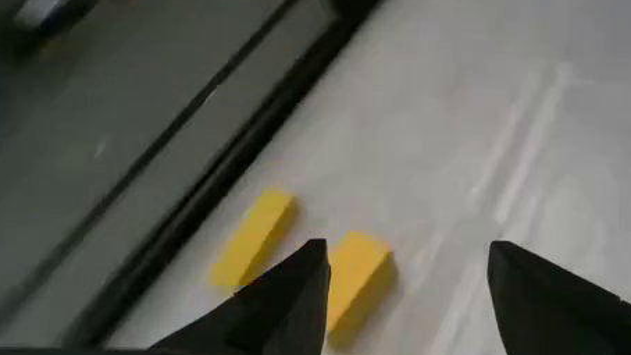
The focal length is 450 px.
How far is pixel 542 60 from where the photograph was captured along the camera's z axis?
33.4cm

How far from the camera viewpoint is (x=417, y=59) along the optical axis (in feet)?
1.236

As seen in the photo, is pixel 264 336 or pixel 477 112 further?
pixel 477 112

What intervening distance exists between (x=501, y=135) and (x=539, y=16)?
0.442ft

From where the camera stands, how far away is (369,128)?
0.347 metres

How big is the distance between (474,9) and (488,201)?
0.669 feet

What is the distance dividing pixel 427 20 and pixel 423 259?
0.237m

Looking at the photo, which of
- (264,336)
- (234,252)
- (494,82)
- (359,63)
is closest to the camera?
(264,336)

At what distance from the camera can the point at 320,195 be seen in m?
0.324

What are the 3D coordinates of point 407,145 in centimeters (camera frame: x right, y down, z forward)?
(6.8, -2.3, 32.6)

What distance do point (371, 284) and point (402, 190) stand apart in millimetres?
81

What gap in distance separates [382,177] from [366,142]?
0.120 ft

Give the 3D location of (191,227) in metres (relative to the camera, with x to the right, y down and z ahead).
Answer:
(-0.091, 0.037, 0.341)

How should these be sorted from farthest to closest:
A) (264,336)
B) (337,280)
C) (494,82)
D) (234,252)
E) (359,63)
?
(359,63) > (494,82) > (234,252) > (337,280) > (264,336)

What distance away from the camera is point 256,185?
349 mm

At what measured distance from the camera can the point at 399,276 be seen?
270 mm

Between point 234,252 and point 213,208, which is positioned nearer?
point 234,252

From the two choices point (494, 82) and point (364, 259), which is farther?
point (494, 82)

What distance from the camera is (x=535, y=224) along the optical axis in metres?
0.261

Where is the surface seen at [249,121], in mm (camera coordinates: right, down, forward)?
(-53, -45, 374)

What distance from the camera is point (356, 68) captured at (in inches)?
15.46

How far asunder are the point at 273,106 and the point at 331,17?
0.118 meters

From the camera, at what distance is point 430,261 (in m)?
0.270
